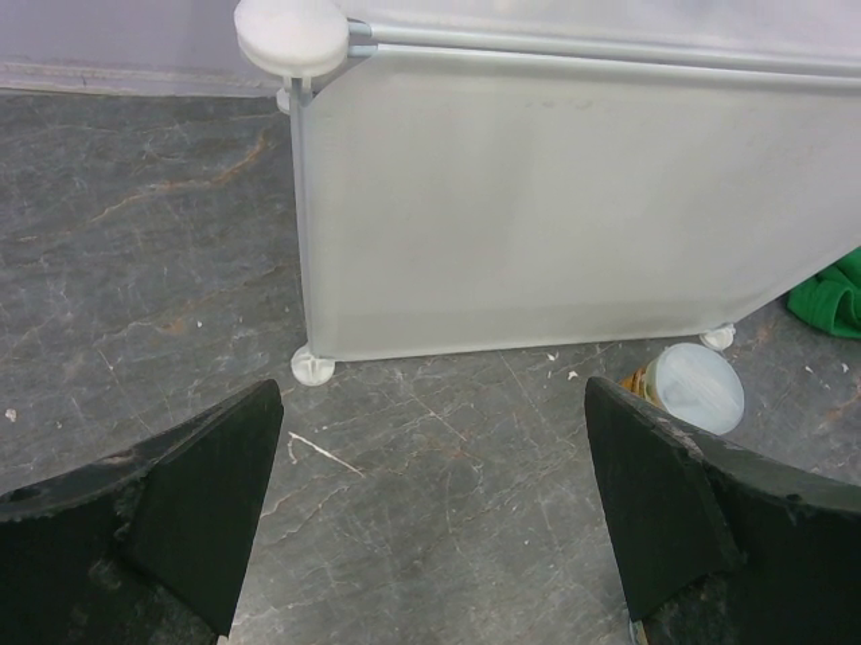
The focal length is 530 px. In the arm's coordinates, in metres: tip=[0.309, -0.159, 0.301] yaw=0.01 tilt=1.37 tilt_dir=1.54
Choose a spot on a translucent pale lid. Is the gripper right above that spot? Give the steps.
Translucent pale lid: pixel (697, 386)
Spot straight below the gripper: (360, 522)
Offset right in the image ≈ 0.247 m
Offset up in the image ≈ 0.093 m
Image right, in the arm's axes = (cos(yaw), sin(yaw)) = (cos(0.01), sin(0.01)) = (1.000, 0.010)
Image up, in the arm's axes = (-sin(yaw), cos(yaw)) = (-0.010, 1.000)
Move = offset right × image right + offset up × image up = 0.247 × (1.000, 0.010) + 0.093 × (-0.010, 1.000) = (0.246, 0.095) m
Target = tip + move = (0.309, -0.159) + (0.246, 0.095) = (0.555, -0.064) m
Length of the move = √(0.246² + 0.095²) = 0.264 m
Lined up (within 0.02 m)? 0.264 ≥ 0.02, so no
